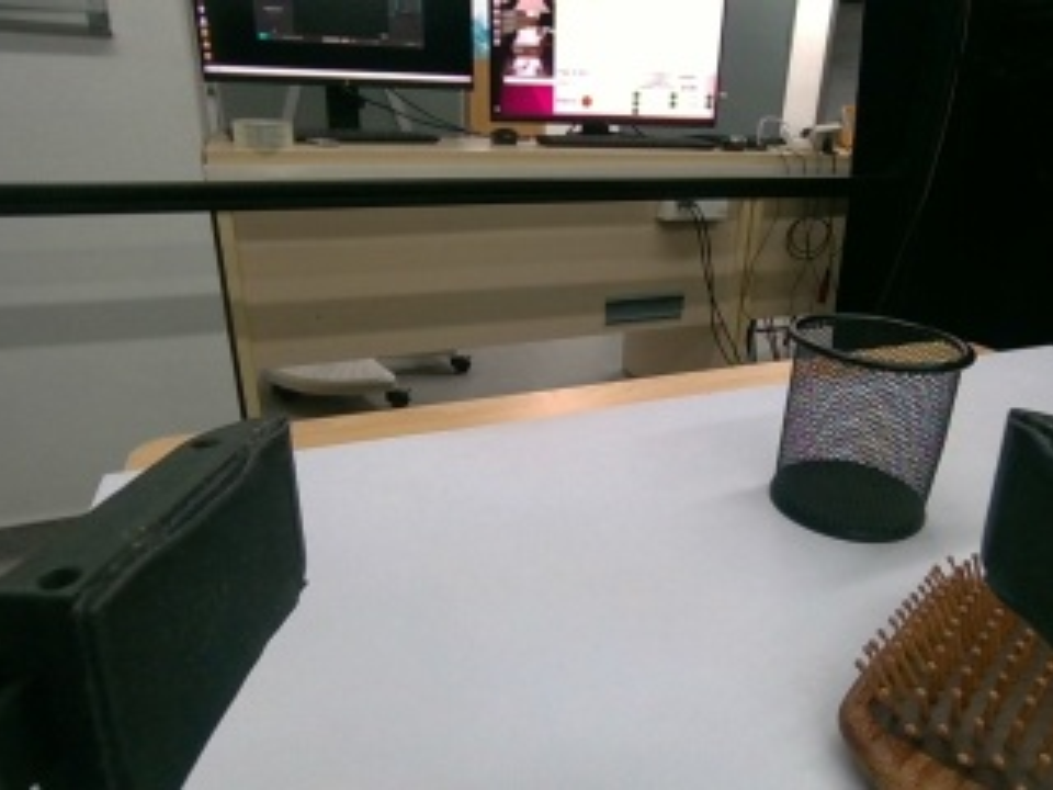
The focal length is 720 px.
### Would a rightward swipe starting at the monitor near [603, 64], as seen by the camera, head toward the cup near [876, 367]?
yes

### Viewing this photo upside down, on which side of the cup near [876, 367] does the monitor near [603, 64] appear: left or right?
right

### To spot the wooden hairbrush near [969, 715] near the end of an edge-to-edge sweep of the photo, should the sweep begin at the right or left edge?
left

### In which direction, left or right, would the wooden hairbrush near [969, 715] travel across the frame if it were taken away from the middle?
right

